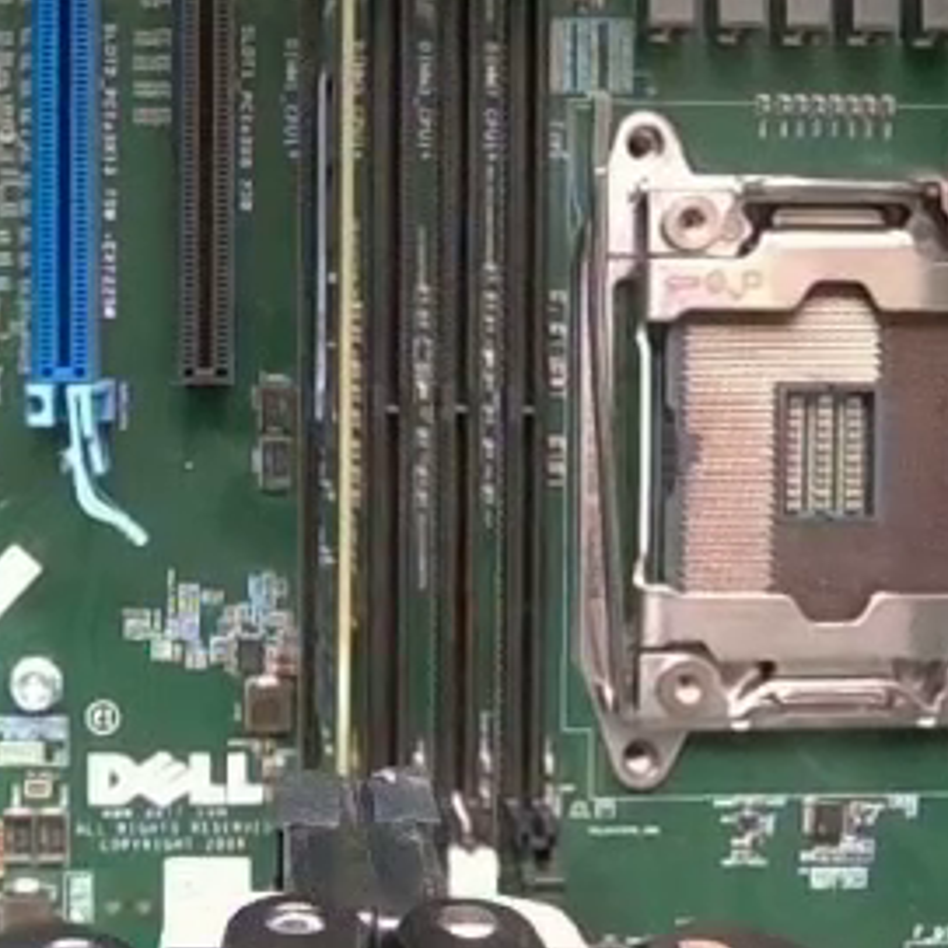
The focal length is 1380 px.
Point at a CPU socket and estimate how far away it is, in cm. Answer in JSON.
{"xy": [823, 372], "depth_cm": 21.0}
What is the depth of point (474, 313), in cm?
20.8
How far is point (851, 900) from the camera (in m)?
0.215
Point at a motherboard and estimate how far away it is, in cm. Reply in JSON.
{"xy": [117, 425], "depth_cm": 20.9}
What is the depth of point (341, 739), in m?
0.192
